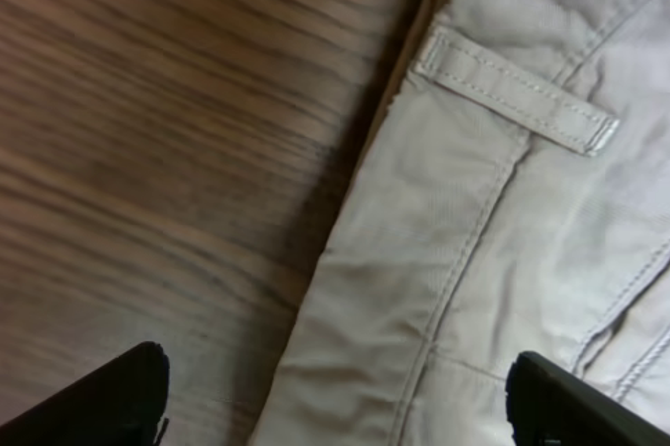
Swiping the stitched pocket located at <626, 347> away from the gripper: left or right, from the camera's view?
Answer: right
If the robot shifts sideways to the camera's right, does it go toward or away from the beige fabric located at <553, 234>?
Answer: toward
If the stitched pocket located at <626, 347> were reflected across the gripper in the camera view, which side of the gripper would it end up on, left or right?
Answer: left
